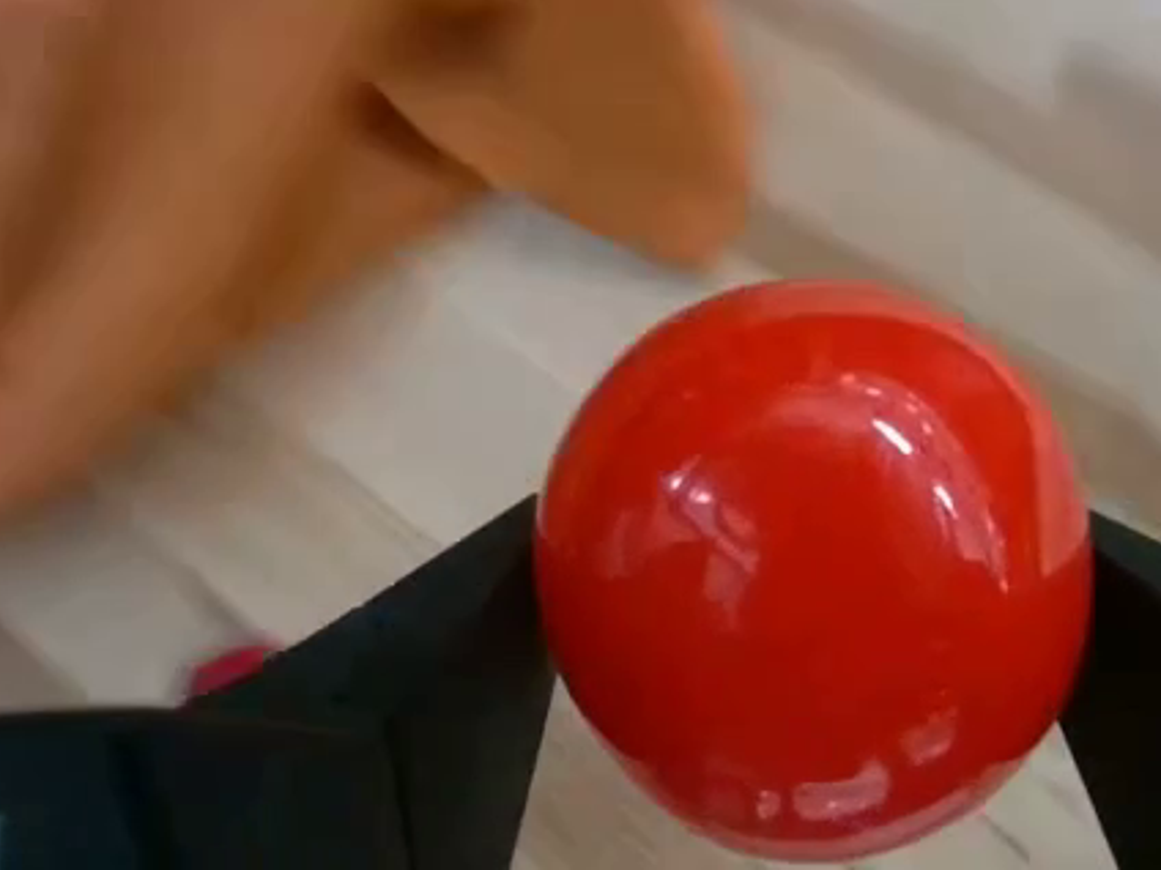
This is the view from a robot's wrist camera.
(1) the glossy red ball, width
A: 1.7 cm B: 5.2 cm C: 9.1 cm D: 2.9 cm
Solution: B
